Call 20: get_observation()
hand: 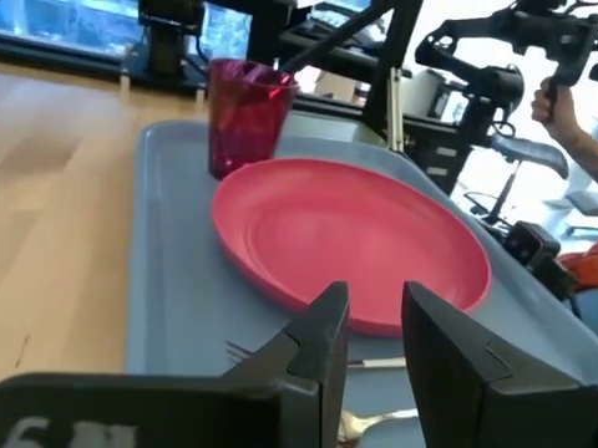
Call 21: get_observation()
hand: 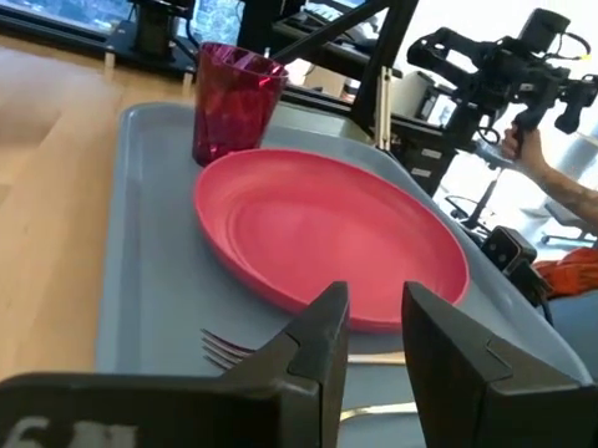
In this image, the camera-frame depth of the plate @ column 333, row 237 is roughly 383 millimeters.
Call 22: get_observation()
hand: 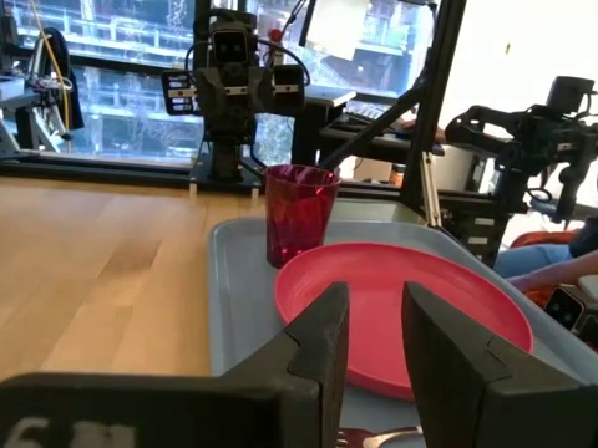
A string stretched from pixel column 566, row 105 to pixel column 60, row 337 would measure 819 millimeters.
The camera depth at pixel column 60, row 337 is 338 millimeters.
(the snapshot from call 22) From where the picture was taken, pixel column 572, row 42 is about 2225 millimeters away.
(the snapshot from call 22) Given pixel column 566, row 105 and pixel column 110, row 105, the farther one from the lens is pixel column 110, row 105.
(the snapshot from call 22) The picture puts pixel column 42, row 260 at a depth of 444 millimeters.
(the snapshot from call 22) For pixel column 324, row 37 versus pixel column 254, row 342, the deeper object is pixel column 324, row 37.
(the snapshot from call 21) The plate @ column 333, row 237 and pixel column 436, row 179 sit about 504 millimeters from each other.
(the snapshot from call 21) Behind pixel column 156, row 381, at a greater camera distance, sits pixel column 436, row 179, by 771 millimeters.
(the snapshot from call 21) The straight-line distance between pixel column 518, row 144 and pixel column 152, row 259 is 681 millimeters.
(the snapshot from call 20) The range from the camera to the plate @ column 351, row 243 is 378 millimeters.
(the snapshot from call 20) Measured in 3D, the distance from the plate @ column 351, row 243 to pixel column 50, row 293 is 236 millimeters.
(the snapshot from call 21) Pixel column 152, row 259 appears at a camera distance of 293 millimeters.
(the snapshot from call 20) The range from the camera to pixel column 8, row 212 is 318 millimeters.
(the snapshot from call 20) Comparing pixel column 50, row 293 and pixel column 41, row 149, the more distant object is pixel column 41, row 149.
